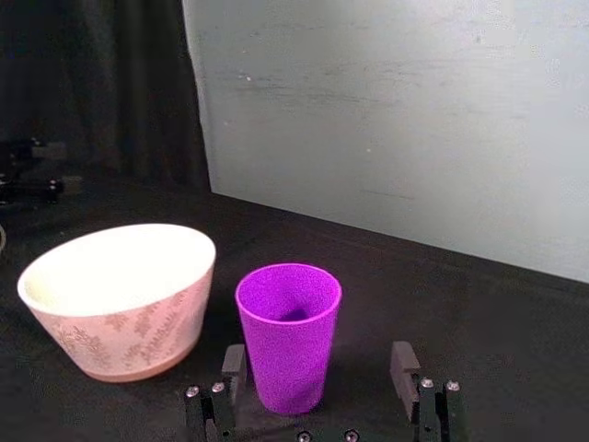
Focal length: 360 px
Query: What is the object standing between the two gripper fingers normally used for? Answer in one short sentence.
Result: It is normally used for holding drinks.
Query: What's the distance from my viewpoint to the bowl located at [121, 295], in cm? A rough figure will do.
Result: I'd estimate 32cm.
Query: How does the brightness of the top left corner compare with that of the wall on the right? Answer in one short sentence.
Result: The top left corner is much darker than the wall on the right.
Query: How far into the scene is the cup located at [287, 336], counting from the camera, in cm? A rough figure will do.
Result: The camera is 20cm from the cup located at [287, 336].
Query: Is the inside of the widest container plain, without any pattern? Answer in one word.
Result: Yes
Query: What is the true 3D distance from the bowl located at [121, 295] to the surface at [376, 407], in cm? A rough figure will do.
Result: I'd say 23cm.
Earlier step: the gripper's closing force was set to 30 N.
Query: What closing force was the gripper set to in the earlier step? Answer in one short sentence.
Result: The gripper's closing force was set to 30 N.
